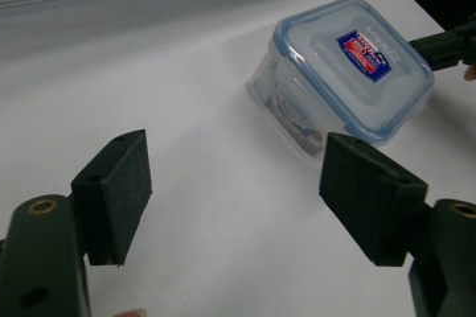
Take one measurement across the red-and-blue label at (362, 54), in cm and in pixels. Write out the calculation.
Physical size ≈ 3.6 cm
Endpoints: (344, 35), (383, 75)
Size in the image = sqrt((383 - 344)^2 + (75 - 35)^2) = 56 px
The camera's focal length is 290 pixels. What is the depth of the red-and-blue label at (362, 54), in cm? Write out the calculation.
Distance = focal length * physical size / size in the image = 290 * 3.6 / 56 = 18.6 cm
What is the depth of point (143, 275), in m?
0.129
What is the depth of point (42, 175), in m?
0.132
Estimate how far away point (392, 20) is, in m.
0.360
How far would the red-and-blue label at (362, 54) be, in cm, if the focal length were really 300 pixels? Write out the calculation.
Distance = focal length * physical size / size in the image = 300 * 3.6 / 56 = 19.3 cm
